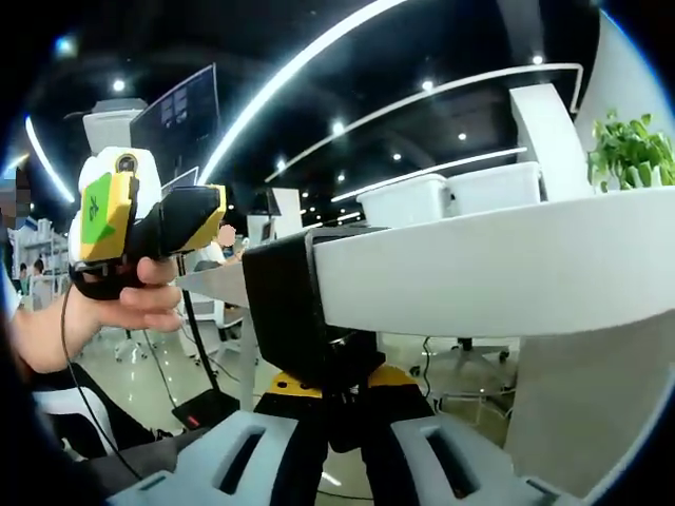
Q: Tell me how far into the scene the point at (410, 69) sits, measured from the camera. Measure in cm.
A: Around 207.1 centimeters.
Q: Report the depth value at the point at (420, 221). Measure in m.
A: Around 0.941 meters.
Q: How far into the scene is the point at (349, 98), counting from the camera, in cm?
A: Around 271.7 centimeters.
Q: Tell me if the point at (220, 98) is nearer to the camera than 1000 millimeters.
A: No.
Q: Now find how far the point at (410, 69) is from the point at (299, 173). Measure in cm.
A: Around 349.4 centimeters.
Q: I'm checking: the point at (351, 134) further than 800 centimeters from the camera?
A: No.
